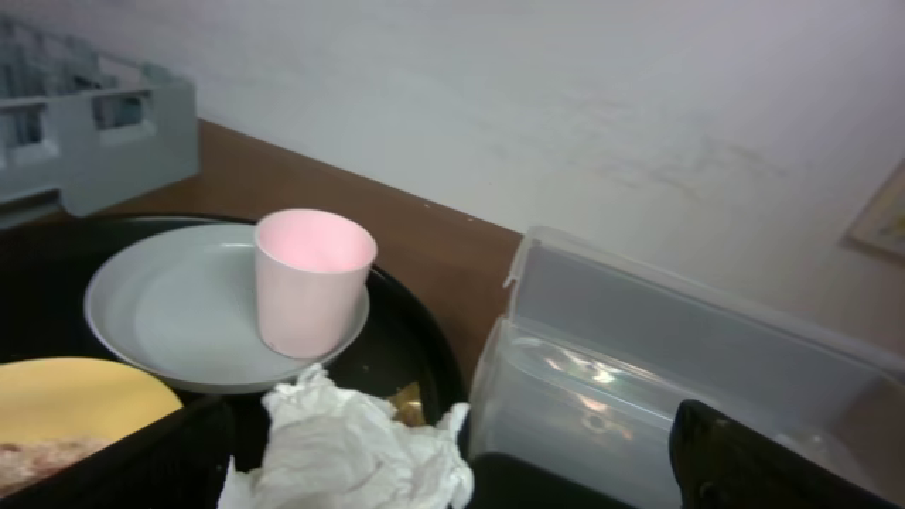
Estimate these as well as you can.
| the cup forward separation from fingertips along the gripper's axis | 0.225 metres |
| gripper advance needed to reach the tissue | 0.090 metres |
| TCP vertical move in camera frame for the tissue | down |
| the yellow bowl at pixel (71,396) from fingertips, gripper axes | left: 0.183 metres, then down: 0.083 metres, then forward: 0.098 metres |
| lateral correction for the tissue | left: 0.049 metres |
